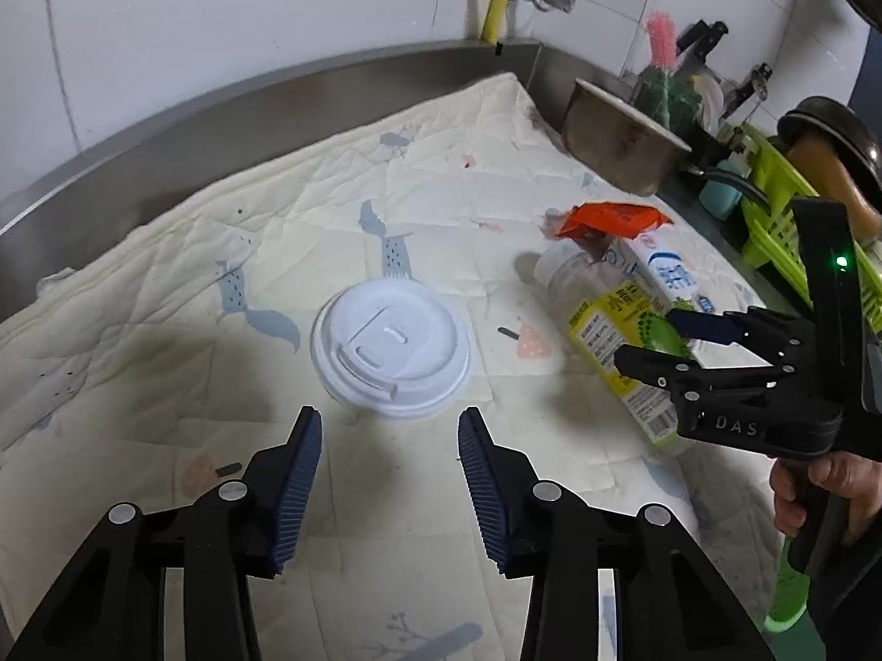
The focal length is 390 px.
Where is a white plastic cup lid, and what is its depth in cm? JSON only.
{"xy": [391, 348], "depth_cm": 20.4}
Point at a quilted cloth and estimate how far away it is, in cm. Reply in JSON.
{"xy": [136, 353], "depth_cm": 18.2}
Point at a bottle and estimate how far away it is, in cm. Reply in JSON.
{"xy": [615, 331], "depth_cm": 20.3}
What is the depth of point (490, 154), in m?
0.390
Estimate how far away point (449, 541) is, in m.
0.161
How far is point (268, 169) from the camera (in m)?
0.219
